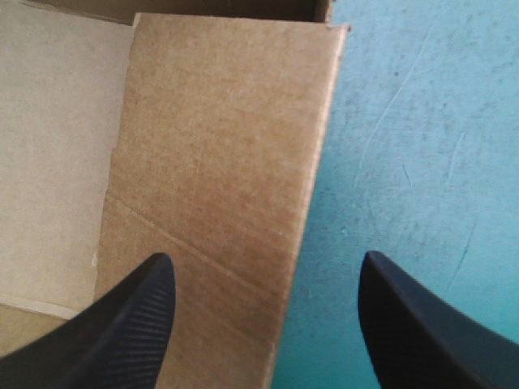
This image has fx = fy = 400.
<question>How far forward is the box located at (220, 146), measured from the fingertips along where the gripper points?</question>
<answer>Still 2.6 centimeters.</answer>
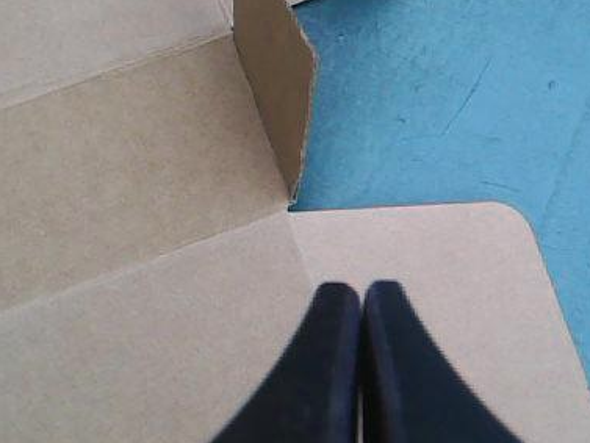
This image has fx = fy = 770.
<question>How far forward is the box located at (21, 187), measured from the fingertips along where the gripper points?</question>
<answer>Still 21.9 centimeters.</answer>
